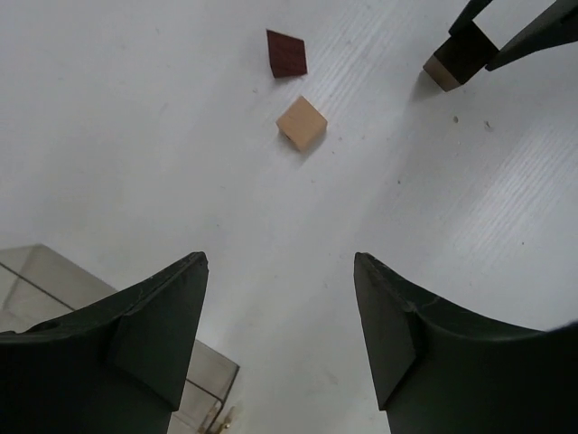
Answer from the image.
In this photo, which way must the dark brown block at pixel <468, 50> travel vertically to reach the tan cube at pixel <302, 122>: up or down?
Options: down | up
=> down
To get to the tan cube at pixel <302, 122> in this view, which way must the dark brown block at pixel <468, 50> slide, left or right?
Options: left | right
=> left
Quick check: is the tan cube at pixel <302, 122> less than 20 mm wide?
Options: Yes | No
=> No
